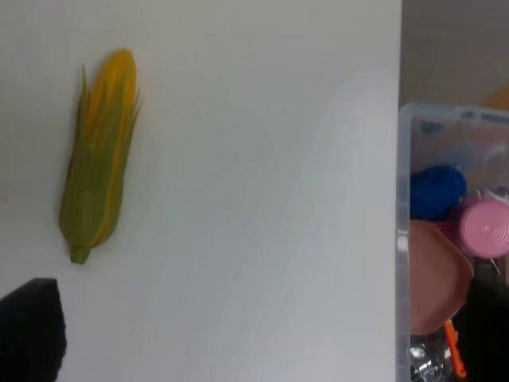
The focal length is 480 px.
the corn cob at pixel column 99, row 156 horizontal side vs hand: left
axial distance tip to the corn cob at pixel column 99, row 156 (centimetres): 30.3
